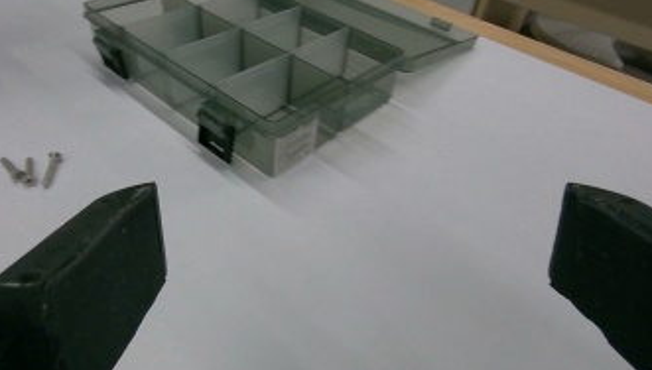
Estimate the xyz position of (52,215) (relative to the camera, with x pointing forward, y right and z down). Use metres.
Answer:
(0.211, -0.137, 0.015)

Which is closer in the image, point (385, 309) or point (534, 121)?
point (385, 309)

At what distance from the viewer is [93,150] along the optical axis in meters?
0.248

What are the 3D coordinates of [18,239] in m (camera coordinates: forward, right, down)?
(0.199, -0.145, 0.026)

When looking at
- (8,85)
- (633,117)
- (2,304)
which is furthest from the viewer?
(633,117)

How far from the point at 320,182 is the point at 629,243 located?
18.5cm

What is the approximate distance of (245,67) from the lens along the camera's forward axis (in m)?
0.312

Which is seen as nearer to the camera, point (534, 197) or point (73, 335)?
point (73, 335)

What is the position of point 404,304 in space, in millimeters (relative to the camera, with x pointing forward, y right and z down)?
(197, 36, 54)

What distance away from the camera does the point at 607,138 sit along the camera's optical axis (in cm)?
31.0

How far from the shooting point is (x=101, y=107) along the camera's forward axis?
0.278m

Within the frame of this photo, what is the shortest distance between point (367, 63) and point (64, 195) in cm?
21.6

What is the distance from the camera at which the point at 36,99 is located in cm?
27.8

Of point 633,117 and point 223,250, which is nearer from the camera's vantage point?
point 223,250

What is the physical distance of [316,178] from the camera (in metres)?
0.251

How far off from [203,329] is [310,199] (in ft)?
0.295

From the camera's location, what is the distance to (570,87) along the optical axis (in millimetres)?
361

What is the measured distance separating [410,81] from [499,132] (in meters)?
0.081

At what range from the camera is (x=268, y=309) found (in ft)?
0.615

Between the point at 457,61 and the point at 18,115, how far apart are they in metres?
0.337

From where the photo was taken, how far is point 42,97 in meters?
0.280

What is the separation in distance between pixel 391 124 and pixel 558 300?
0.483 feet

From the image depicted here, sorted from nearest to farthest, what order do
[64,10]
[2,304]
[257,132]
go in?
[2,304] < [257,132] < [64,10]
